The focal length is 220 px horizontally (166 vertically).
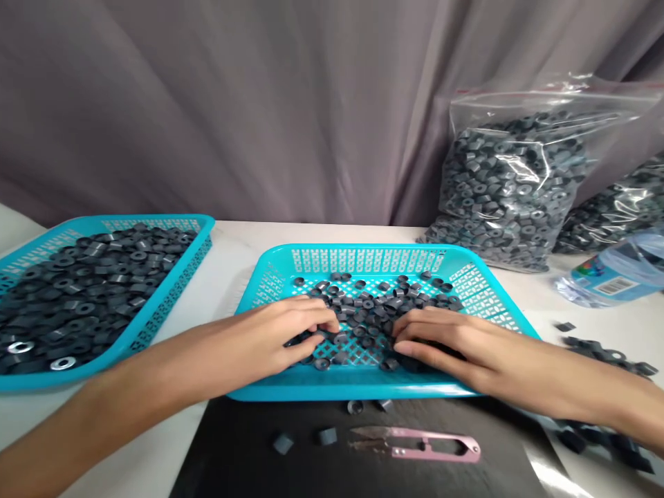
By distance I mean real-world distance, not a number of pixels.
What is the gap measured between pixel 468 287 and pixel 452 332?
0.448 feet

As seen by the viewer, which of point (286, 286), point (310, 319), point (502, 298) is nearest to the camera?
point (310, 319)

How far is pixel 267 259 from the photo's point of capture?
27.8cm

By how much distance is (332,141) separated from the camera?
29.0cm

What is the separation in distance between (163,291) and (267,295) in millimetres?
102

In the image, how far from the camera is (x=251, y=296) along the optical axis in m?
0.238

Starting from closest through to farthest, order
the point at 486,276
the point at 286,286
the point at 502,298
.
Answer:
the point at 502,298 → the point at 486,276 → the point at 286,286

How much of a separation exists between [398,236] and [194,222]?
1.160 feet

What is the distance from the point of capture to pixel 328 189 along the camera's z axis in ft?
1.188

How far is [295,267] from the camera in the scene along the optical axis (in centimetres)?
32.0

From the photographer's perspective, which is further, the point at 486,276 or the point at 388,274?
the point at 388,274

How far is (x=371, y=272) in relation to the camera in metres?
0.320

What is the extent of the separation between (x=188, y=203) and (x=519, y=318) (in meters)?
0.539

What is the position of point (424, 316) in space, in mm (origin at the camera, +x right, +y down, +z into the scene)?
(85, 82, 196)

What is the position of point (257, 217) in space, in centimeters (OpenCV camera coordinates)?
(-14.2, -8.2, 44.2)

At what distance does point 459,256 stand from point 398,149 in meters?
0.211

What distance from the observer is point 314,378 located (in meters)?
0.198

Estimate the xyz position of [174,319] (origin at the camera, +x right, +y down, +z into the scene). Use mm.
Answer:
(-185, 111, 277)

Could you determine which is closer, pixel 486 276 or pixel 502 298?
pixel 502 298

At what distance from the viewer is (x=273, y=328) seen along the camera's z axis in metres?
0.167

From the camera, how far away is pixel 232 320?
0.173 meters

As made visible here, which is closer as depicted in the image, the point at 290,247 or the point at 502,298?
the point at 502,298

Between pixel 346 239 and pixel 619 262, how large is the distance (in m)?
0.364
